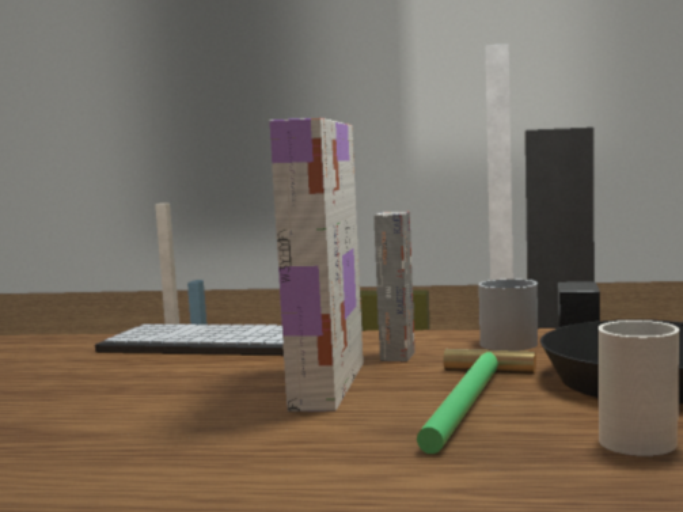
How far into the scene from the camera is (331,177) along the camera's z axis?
0.857 meters

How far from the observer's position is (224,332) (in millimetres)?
1200

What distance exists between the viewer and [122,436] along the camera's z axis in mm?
805

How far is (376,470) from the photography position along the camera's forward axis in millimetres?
673

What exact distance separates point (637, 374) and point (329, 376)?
1.051ft

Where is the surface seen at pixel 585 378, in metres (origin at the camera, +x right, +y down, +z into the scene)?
(0.259, 0.130, 0.826)

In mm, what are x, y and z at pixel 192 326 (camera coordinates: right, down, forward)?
(-230, 110, 1254)

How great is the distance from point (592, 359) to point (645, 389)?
0.321 m

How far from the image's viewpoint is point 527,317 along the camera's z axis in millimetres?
1053

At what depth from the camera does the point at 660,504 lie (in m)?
0.570

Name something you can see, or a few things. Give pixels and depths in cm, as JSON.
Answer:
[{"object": "box", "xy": [394, 285], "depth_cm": 102.2}, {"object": "keyboard", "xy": [197, 340], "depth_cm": 115.3}, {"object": "hammer", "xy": [469, 389], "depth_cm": 81.4}]

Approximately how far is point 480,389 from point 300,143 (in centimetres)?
32.0

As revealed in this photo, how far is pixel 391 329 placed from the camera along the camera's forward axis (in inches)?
40.58

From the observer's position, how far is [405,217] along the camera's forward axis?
1.025m
